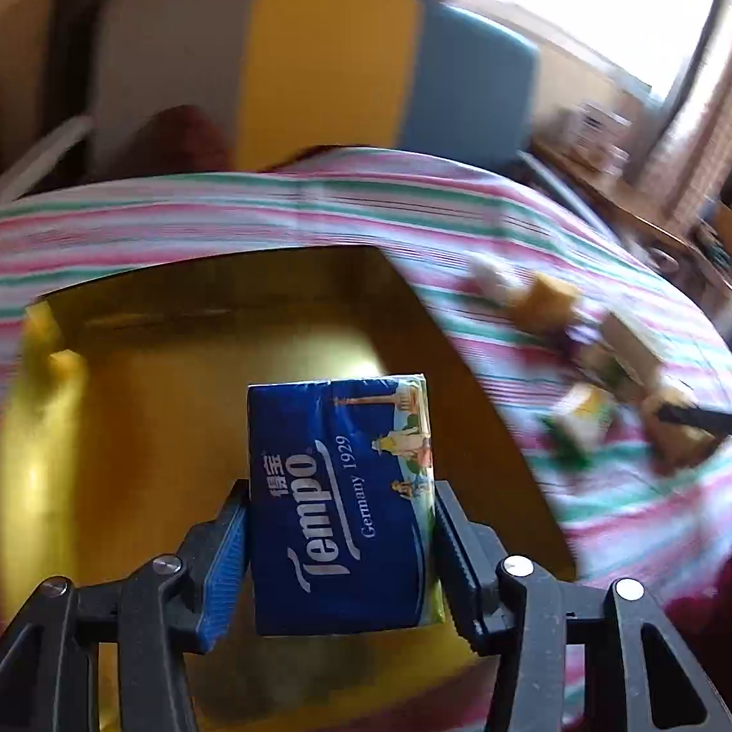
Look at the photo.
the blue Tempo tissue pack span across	5 cm
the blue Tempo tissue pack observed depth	10 cm
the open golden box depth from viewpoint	23 cm
